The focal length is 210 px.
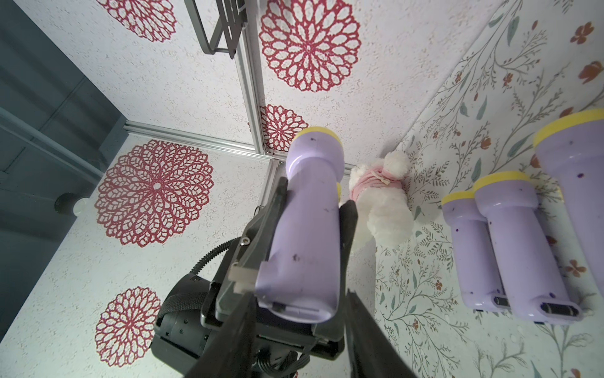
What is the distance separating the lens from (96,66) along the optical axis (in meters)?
0.585

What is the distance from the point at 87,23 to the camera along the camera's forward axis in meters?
0.478

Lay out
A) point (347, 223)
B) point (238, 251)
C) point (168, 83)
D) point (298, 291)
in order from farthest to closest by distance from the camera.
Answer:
point (168, 83), point (238, 251), point (347, 223), point (298, 291)

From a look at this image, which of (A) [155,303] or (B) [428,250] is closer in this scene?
(B) [428,250]

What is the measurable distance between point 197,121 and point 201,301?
66.0 cm

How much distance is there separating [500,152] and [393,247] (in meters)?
0.186

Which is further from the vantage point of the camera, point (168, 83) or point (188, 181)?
point (188, 181)

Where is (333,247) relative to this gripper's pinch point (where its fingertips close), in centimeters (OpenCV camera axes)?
(1.6, -2.2, 0.9)

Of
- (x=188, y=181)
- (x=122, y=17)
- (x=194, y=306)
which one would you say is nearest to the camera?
(x=194, y=306)

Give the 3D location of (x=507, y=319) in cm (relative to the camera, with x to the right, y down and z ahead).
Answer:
(21.4, 12.8, 21.6)

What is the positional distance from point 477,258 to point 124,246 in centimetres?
84.8

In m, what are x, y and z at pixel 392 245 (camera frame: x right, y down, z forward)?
(0.153, 0.092, 0.348)

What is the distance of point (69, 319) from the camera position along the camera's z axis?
0.567m

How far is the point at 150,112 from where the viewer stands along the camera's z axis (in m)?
0.720

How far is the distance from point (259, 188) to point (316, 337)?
0.639m

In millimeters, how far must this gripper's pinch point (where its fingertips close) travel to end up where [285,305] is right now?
7

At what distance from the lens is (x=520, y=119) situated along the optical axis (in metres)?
0.240

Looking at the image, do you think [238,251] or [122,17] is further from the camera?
[122,17]

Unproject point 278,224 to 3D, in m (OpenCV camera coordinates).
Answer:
(-0.012, 0.020, 0.116)

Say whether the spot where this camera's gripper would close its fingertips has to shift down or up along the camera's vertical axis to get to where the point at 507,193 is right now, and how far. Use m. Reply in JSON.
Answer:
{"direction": "up", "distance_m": 0.043}

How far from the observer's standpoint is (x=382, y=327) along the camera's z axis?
0.487 m

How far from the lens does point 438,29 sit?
0.368 meters

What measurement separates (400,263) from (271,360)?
37.5cm

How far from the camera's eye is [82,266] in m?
0.619

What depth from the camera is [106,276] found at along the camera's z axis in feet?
2.010

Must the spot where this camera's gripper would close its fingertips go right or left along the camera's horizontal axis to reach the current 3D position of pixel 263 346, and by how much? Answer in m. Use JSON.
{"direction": "left", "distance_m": 0.027}

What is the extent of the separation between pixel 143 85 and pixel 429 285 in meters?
0.839
